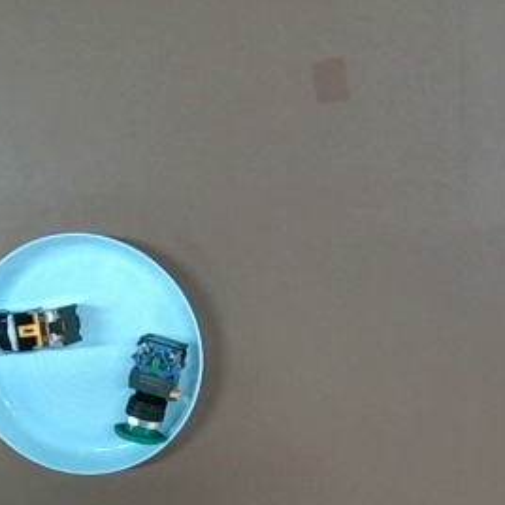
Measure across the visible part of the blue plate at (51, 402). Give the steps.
Physical size: about 18.4 cm
Edges: (82, 234), (82, 473)
Apparent size = 473 - 234 = 239 px
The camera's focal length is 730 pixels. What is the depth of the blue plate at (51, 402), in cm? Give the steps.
Depth = focal length * physical size / apparent size = 730 * 18.4 / 239 = 56.2 cm
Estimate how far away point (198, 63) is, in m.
0.535
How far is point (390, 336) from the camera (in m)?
0.556
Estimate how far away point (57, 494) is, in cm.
58.8
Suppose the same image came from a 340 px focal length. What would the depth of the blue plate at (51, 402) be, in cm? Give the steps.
Depth = focal length * physical size / apparent size = 340 * 18.4 / 239 = 26.2 cm
